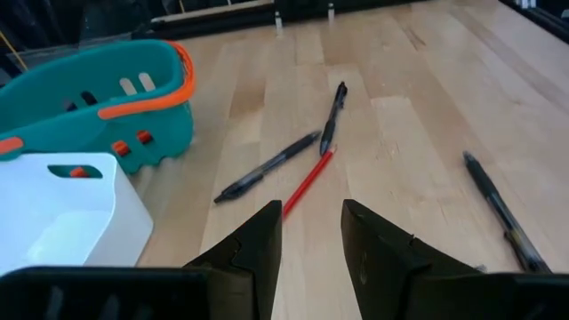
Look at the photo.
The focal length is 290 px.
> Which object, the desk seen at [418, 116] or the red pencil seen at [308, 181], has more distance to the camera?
The desk is further away.
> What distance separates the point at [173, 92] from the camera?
It's about 0.285 m away.
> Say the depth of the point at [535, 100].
It's 0.328 m away.
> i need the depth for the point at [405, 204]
That's 0.261 m.
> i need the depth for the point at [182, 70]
It's about 0.314 m away.
